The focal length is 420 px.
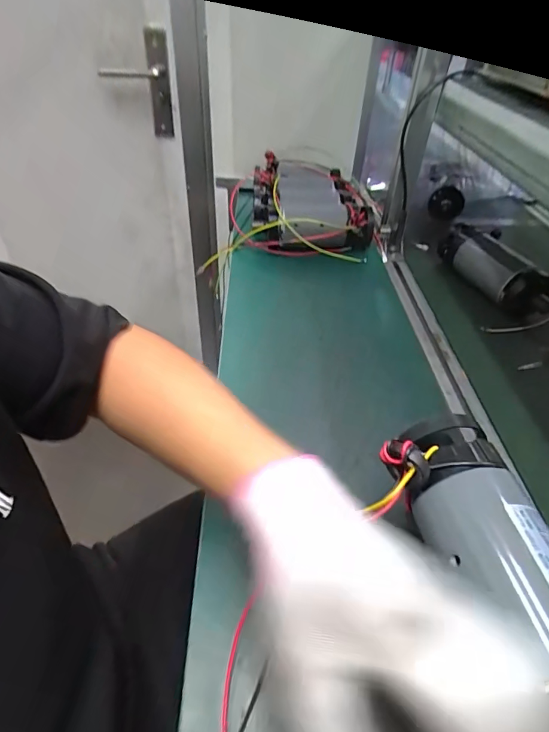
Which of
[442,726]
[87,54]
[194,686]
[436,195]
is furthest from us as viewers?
[436,195]

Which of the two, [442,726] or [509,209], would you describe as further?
[509,209]

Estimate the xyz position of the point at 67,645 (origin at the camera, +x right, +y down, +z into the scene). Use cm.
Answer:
(-15.1, 20.5, 30.6)

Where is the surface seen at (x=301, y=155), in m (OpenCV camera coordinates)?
(0.068, -0.541, 1.072)

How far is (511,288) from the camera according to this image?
72.3cm

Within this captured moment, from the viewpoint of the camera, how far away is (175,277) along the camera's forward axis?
124.6 centimetres

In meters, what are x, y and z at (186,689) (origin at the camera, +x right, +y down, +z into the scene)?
(-0.066, 0.244, 0.315)

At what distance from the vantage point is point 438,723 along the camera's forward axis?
0.145 meters

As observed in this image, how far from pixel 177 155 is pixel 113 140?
156 millimetres

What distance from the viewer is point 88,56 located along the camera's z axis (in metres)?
0.904

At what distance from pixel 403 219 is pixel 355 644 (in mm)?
908

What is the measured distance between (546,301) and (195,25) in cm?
85.4

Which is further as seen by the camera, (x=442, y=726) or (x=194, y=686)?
(x=194, y=686)

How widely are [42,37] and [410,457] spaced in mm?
1144

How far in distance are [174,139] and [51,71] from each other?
0.291 meters

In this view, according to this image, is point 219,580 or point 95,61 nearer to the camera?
point 219,580

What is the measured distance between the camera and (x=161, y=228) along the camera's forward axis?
1183 millimetres

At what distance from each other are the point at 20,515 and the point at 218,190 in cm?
96.6

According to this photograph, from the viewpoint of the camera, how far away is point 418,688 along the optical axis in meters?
0.149

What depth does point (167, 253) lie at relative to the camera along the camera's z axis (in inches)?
48.40

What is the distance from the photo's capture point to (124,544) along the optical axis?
0.511 meters

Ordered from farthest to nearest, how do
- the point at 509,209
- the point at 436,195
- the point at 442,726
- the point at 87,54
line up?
the point at 509,209, the point at 436,195, the point at 87,54, the point at 442,726

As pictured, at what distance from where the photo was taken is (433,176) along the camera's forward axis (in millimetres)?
1269
